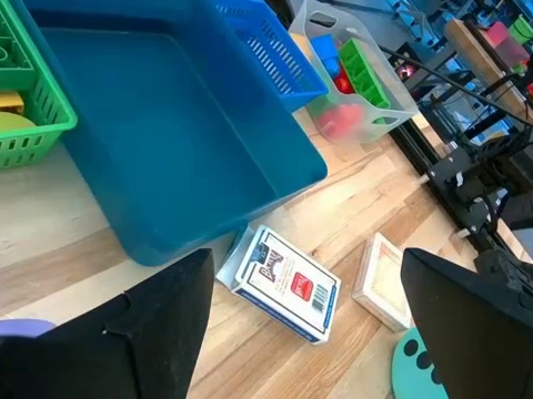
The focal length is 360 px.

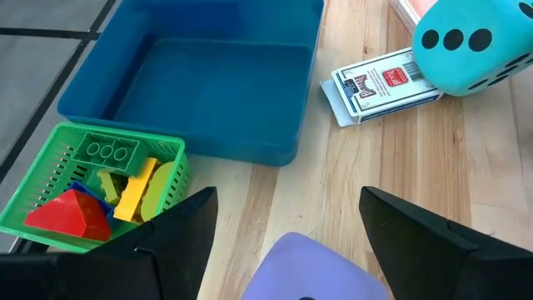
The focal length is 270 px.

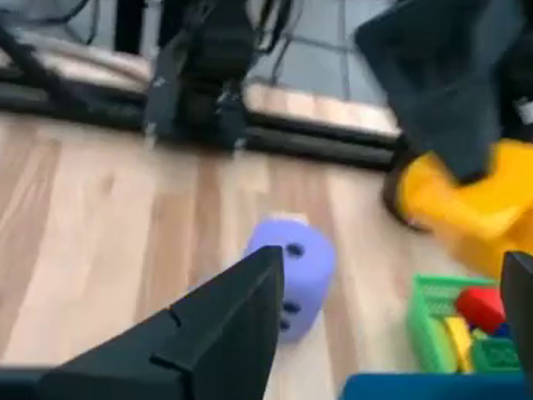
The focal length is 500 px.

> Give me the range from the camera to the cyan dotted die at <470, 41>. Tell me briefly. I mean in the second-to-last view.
Roughly 22 cm from the viewpoint.
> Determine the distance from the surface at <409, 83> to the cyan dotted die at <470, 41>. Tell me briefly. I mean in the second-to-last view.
Around 7 cm, point to point.
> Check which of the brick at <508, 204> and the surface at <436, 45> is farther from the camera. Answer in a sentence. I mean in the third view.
The surface at <436, 45> is more distant.
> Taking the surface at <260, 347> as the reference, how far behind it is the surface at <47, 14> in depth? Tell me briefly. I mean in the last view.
Approximately 221 cm.
